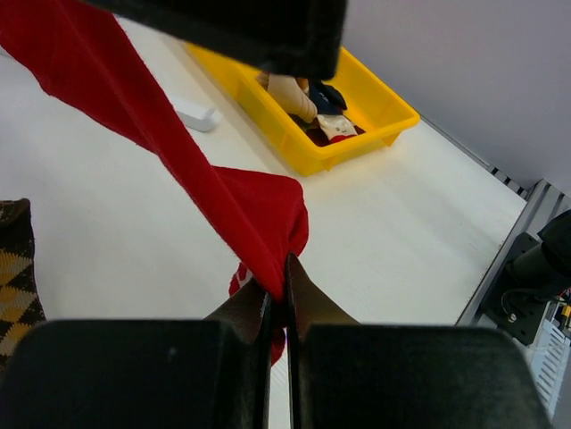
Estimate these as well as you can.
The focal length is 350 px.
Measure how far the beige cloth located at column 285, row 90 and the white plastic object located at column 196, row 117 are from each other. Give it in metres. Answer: approx. 0.125 m
